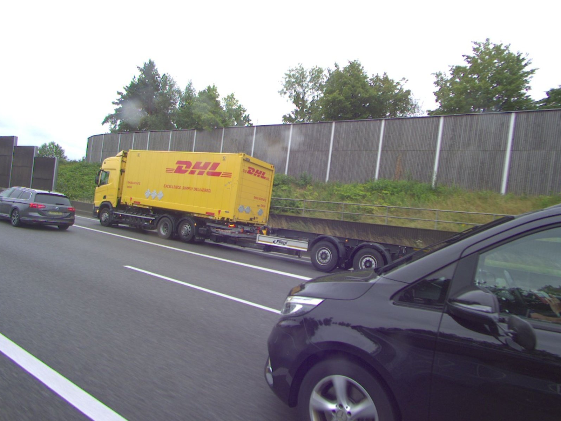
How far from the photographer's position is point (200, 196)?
1513 cm

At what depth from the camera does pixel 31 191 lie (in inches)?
1301

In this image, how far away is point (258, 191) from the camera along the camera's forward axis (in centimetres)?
1399

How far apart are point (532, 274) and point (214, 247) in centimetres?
1402

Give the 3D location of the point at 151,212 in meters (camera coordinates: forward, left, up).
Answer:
(18.77, 6.92, -0.11)

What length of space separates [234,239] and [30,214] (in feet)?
23.9

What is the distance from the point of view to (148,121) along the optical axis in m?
41.9

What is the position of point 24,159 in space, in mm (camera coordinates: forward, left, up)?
(35202, 25566, 4824)

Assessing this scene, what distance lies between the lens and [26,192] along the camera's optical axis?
3193 centimetres

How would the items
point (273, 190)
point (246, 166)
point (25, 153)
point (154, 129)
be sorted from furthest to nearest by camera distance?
point (154, 129), point (25, 153), point (273, 190), point (246, 166)

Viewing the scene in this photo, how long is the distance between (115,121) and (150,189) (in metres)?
40.7

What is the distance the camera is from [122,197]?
59.1 ft

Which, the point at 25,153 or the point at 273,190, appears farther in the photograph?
the point at 25,153

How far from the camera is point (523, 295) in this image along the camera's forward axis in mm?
2001

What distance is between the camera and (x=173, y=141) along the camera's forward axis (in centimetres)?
3859

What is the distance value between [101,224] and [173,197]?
7.09 meters

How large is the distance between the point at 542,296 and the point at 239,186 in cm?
1275

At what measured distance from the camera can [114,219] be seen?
1809 centimetres

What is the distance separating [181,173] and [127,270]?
8.88m

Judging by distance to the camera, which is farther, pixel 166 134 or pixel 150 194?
pixel 166 134

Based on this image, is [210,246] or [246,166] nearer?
[246,166]

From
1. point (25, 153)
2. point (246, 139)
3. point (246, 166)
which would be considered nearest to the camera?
point (246, 166)

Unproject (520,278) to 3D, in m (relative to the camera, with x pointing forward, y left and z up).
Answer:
(2.32, -1.64, -0.45)
